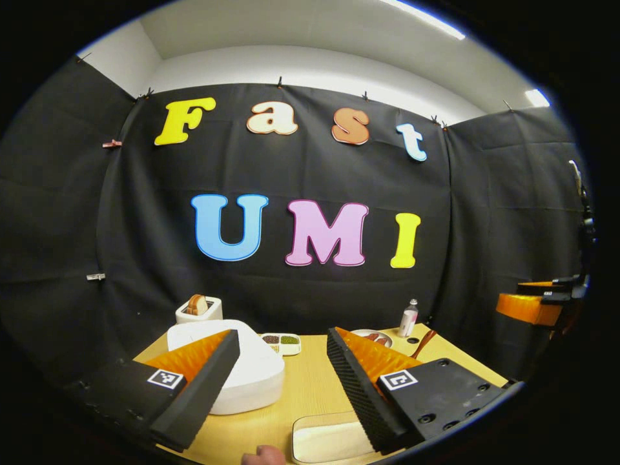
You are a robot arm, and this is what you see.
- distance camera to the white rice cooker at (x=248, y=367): 312 mm
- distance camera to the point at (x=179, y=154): 750 mm
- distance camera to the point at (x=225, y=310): 787 mm
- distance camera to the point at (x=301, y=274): 851 mm
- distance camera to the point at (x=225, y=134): 795 mm
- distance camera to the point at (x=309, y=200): 865 mm
